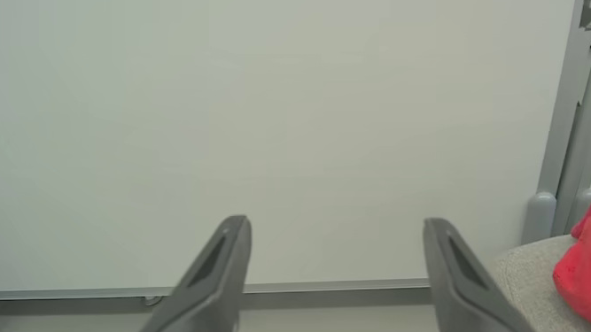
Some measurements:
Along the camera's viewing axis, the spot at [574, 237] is 0.36 m out.
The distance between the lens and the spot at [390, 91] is 0.57 m.
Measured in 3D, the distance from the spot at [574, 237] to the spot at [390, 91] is 0.29 m.
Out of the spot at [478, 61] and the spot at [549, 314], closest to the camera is the spot at [549, 314].
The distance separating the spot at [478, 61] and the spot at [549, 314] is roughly 0.35 m.
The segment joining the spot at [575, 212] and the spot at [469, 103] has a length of 0.24 m.
